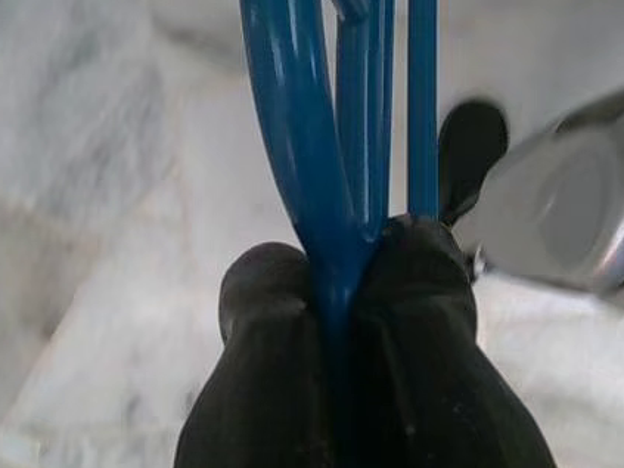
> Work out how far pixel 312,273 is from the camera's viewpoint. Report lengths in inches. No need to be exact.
3 inches from the camera.
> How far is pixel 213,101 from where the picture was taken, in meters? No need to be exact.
0.63 meters or so.
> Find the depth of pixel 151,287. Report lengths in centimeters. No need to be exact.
About 67 centimeters.
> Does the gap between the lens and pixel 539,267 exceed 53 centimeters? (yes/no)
No.
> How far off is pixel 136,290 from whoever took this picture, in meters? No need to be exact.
Pixel 136,290 sits about 0.67 meters away.
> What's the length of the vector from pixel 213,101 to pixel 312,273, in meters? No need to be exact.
Just about 0.58 meters.
